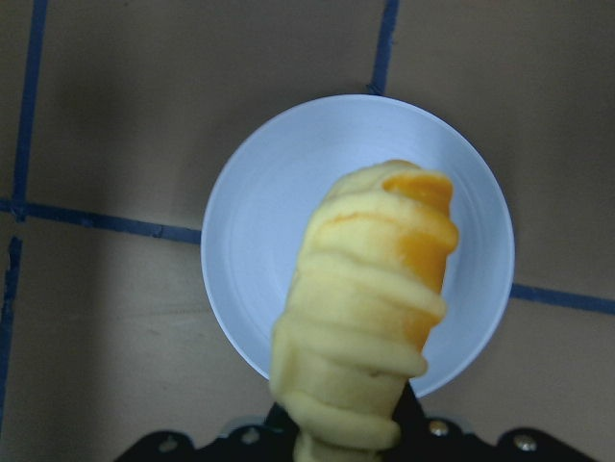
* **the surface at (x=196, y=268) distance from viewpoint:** 0.307 m
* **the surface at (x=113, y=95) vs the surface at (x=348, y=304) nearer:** The surface at (x=348, y=304)
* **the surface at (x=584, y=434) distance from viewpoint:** 0.301 m
